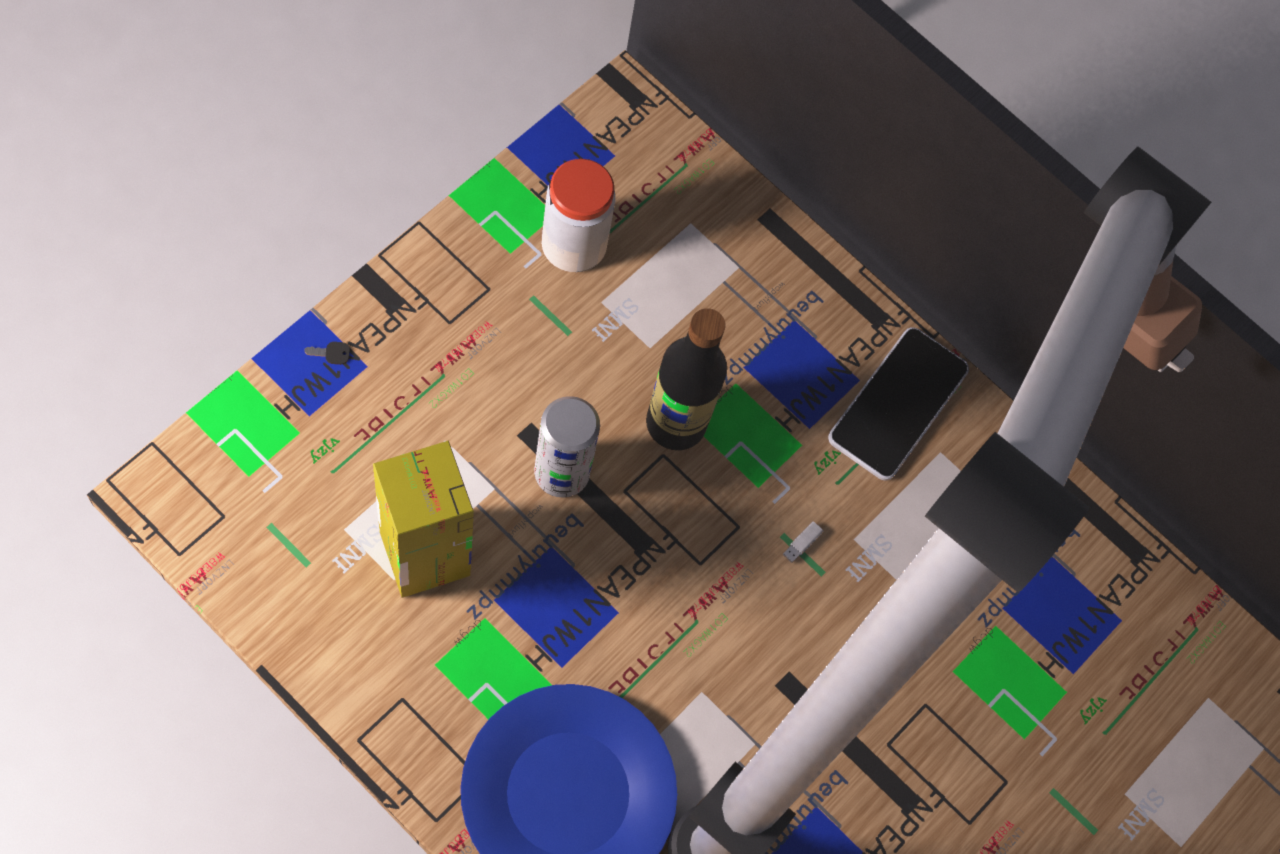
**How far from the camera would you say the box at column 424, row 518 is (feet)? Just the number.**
5.1

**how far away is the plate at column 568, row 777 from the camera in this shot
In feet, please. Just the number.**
5.5

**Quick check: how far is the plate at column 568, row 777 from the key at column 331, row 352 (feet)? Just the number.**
1.5

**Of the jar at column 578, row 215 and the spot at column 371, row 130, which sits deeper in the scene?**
spot at column 371, row 130

